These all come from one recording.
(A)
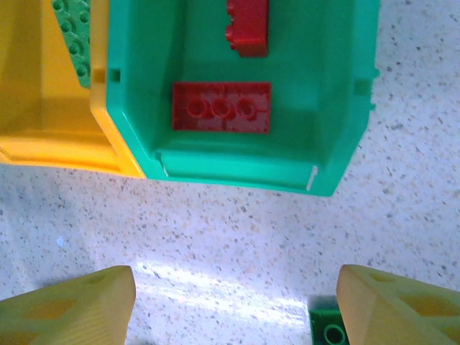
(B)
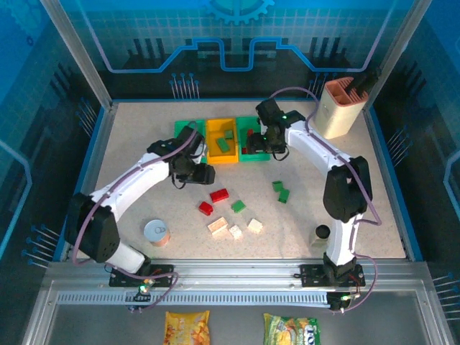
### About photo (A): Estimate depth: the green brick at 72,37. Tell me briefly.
Looks like 7.8 in.

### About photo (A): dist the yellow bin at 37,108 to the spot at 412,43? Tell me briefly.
Around 11.0 in.

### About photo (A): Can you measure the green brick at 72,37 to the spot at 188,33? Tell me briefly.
It's about 3.2 in.

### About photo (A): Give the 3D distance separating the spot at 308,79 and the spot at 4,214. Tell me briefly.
Around 11.2 in.

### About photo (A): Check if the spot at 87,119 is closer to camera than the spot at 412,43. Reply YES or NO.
NO

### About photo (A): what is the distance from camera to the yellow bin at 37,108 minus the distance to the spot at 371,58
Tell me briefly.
by 4.2 in

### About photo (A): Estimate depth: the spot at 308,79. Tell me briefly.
Estimated at 7.5 in.

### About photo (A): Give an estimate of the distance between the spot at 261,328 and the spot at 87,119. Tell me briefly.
Estimated: 8.5 in.

